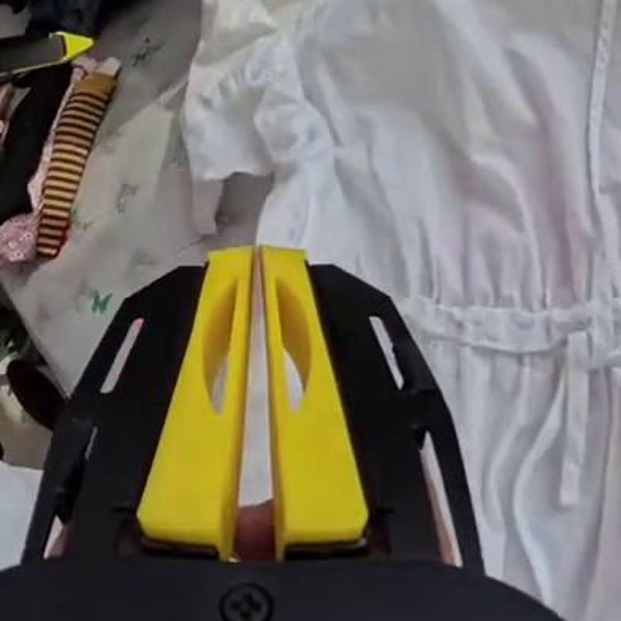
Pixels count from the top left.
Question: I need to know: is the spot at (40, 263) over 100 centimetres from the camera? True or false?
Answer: false

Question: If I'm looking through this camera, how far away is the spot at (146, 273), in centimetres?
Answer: Its depth is about 44.9 centimetres.

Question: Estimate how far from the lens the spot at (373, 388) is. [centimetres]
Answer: Roughly 8.3 centimetres from the viewpoint.

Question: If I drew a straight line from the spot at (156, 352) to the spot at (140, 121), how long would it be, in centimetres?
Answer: The distance is about 54.6 centimetres.

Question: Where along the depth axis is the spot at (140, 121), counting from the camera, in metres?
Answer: 0.524 metres, roughly.

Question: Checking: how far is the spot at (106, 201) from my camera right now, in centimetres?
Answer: Its depth is about 53.1 centimetres.

